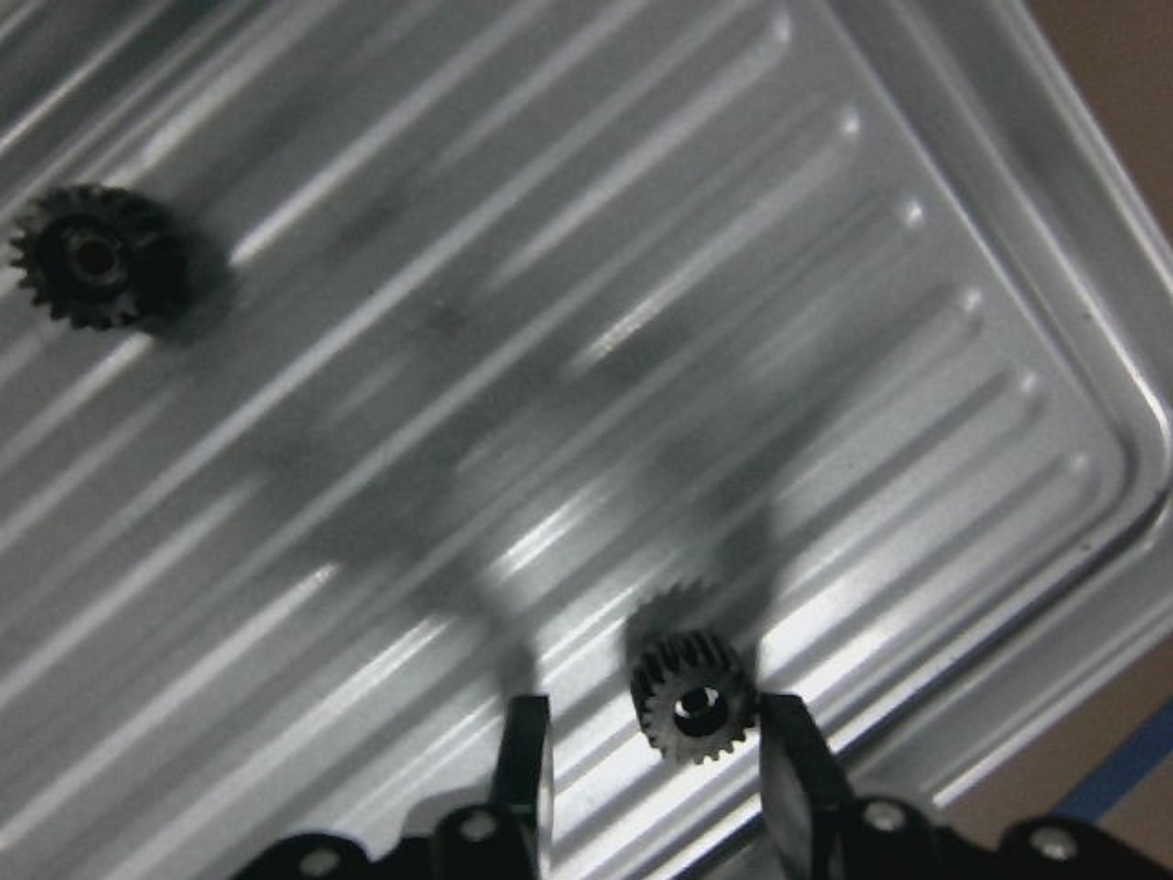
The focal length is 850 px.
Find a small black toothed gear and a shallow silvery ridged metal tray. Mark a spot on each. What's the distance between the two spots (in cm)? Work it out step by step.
Small black toothed gear: pixel (99, 252), depth: about 13.1 cm
Shallow silvery ridged metal tray: pixel (605, 303), depth: about 14.9 cm
Offset in the image plane: about 7.9 cm
Depth offset = 14.9 - 13.1 = 1.8 cm
Total distance = sqrt(offset in the image plane^2 + depth offset^2) = sqrt(7.9^2 + 1.8^2) = 8.1 cm
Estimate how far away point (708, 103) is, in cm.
14.4
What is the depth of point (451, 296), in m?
0.15
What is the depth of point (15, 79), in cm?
13.1
